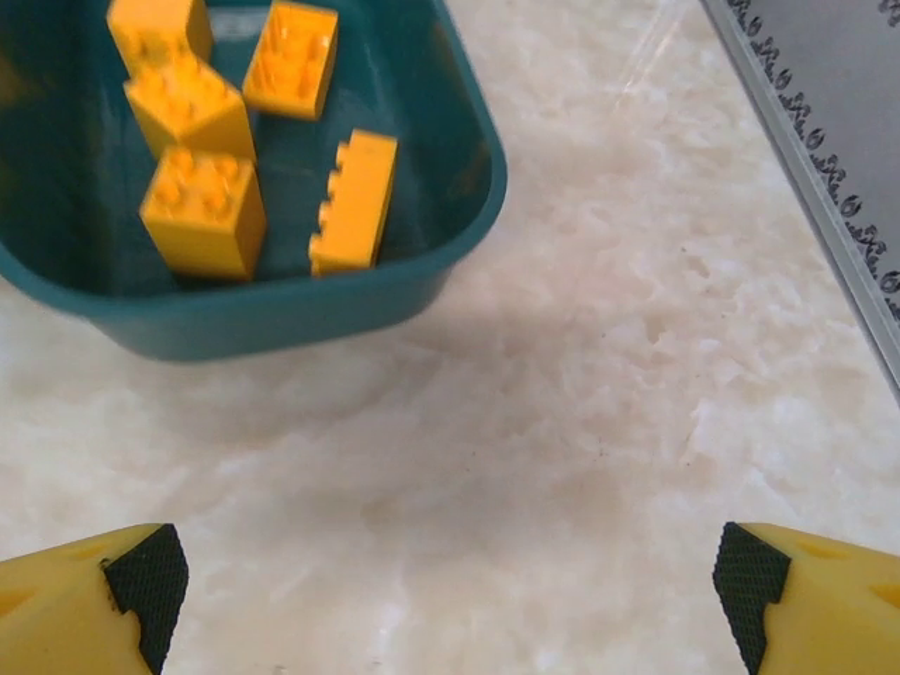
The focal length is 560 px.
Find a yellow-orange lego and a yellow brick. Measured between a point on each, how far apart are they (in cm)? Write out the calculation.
Yellow-orange lego: at (288, 73), depth ≈ 25.0 cm
Yellow brick: at (183, 101), depth ≈ 20.9 cm
Offset in the image plane ≈ 4.2 cm
Depth offset = 25.0 - 20.9 = 4.1 cm
Straight-line distance = √(offset in the image plane² + depth offset²) = √(4.2² + 4.1²) = 5.9 cm
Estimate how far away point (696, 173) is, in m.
0.31
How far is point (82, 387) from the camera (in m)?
0.20
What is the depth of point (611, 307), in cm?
25.7
